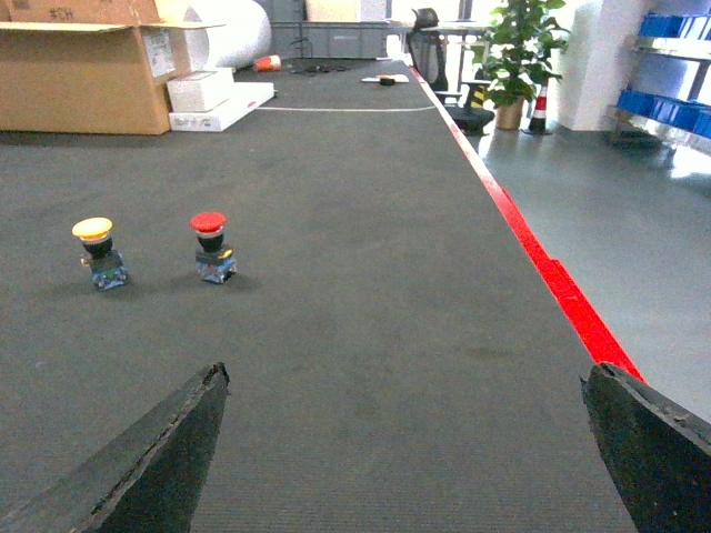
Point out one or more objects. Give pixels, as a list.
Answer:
- potted plant (517, 50)
- rack (667, 106)

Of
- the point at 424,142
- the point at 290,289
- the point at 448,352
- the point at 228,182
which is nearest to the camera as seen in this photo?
the point at 448,352

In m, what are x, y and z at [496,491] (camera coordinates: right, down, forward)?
(0.093, 0.152, 0.312)

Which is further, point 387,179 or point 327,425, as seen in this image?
point 387,179

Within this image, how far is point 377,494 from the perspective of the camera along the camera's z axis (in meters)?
0.309

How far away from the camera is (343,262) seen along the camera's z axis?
0.589 metres

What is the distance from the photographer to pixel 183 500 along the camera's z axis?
0.083 m

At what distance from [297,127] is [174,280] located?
2.690ft

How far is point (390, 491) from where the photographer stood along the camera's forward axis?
311mm

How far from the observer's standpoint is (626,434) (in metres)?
0.087

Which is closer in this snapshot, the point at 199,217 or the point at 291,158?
the point at 199,217

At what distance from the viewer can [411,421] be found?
362 mm

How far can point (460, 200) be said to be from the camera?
79.3 centimetres

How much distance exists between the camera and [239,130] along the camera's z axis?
1.192 metres

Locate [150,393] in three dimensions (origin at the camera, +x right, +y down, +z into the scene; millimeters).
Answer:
(-183, 102, 383)

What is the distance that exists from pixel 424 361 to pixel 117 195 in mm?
654

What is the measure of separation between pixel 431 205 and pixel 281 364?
451 millimetres

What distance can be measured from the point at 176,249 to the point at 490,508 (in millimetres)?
500
